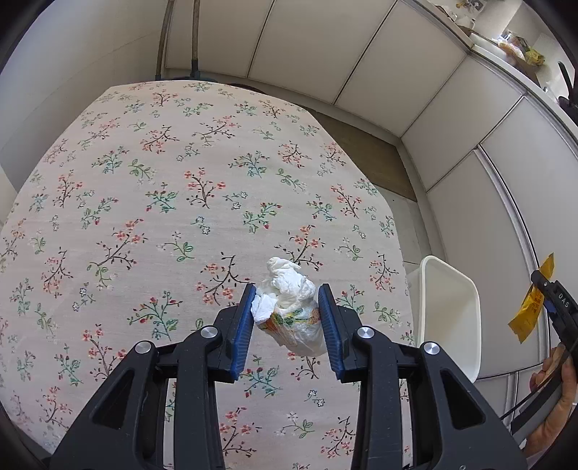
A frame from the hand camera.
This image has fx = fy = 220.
How far apart, point to point, are the spot at (242,376) and the spot at (314,225)? (in m) A rough figure will do. Use a full sentence. From the spot at (242,376) to the spot at (314,225) it is 0.19 m.
Measure the spot at (115,171) to the spot at (257,225), straight line. (in m) A rough figure will do. Use a full sentence. The real-world distance between the spot at (115,171) and the spot at (257,225) is approximately 0.20 m.
what is distance of the spot at (242,376) to the camera
(in m) A rough figure will do. Use a full sentence. As far as I can tell, the spot at (242,376) is 0.17 m from the camera.
